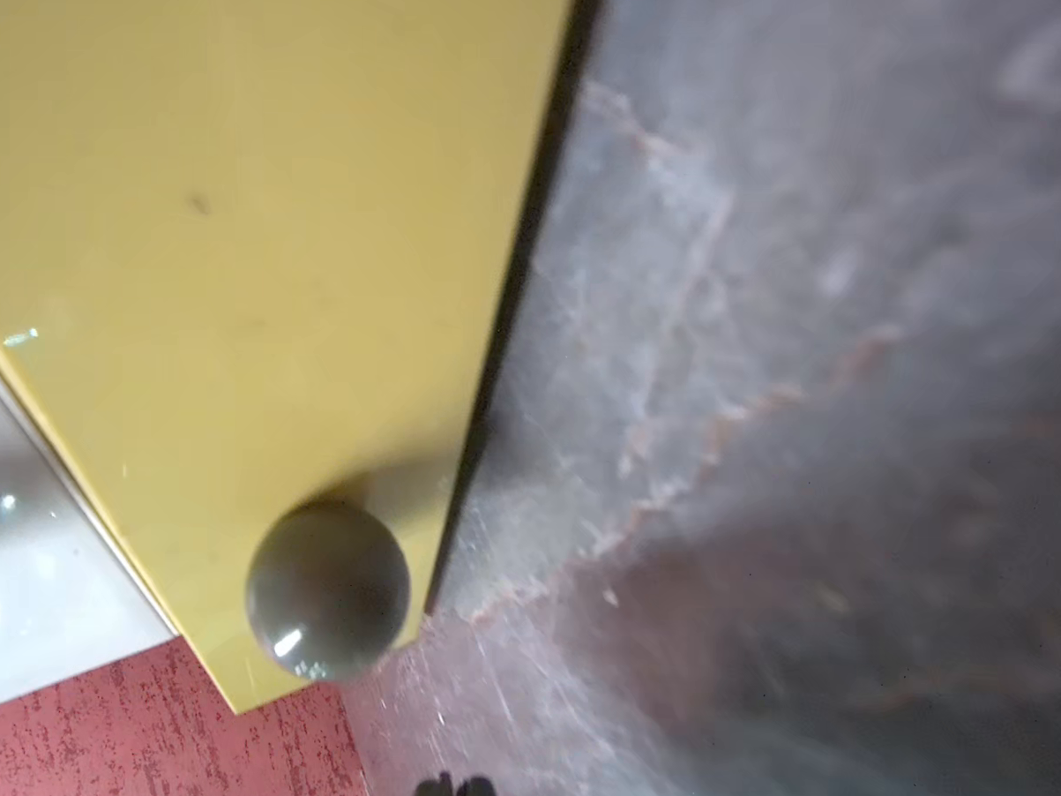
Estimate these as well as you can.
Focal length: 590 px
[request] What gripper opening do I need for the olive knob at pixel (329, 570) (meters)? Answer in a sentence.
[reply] The olive knob at pixel (329, 570) measures 0.027 m across.
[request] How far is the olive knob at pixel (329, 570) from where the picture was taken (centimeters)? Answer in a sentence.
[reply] Seen from the camera, the olive knob at pixel (329, 570) lies at a depth of 9.5 cm.
